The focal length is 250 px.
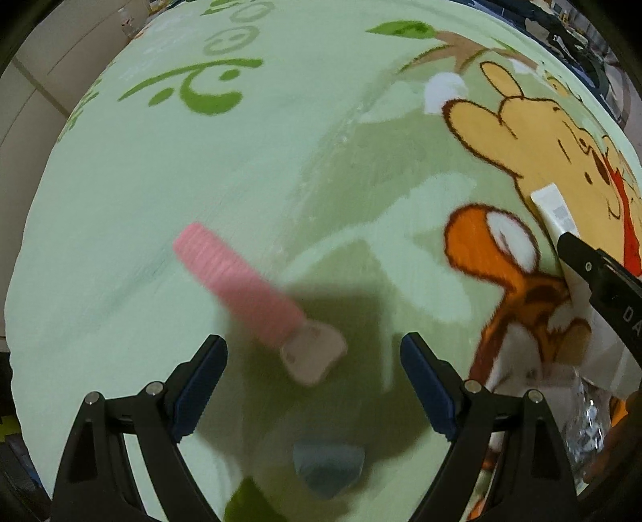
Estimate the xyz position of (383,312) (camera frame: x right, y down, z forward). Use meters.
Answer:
(0.037, 0.024, 0.129)

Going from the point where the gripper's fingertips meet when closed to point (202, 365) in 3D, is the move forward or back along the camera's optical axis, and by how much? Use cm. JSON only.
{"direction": "back", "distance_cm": 4.6}

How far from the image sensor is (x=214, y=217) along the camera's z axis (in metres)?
0.142

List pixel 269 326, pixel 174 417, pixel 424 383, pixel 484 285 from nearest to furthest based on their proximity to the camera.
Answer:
pixel 174 417, pixel 424 383, pixel 269 326, pixel 484 285

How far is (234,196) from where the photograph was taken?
145mm

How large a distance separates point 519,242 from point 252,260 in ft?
0.596

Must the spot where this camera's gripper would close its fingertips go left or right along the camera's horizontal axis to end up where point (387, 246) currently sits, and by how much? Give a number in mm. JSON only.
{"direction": "right", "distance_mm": 42}

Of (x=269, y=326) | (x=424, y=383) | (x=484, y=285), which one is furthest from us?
(x=484, y=285)

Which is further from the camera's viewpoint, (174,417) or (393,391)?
(393,391)

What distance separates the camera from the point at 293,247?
13.8 cm

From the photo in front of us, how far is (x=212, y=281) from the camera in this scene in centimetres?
11.5

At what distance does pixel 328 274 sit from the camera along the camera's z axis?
0.134 metres

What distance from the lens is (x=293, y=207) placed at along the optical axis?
142 mm

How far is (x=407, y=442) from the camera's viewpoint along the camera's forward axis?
0.114 metres

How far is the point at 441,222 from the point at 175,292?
0.170 meters

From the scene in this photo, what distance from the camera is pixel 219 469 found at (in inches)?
4.46

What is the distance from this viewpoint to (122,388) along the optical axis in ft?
0.401

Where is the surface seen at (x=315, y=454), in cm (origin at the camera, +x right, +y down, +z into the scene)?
(0.1, 10.3, 10.8)

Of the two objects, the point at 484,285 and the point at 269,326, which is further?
the point at 484,285

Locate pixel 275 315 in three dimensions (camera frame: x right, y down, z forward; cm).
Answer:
(-1.8, 2.1, 10.8)

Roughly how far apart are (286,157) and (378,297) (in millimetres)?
104

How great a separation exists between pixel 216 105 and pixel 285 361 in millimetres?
199

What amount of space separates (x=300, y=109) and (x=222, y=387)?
19.5 cm

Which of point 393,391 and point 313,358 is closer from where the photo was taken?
point 313,358

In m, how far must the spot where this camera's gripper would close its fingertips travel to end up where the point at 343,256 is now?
0.045

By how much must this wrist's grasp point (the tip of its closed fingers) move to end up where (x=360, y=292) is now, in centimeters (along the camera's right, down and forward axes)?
(2.5, -2.1, 0.1)

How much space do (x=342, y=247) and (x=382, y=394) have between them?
0.282 ft
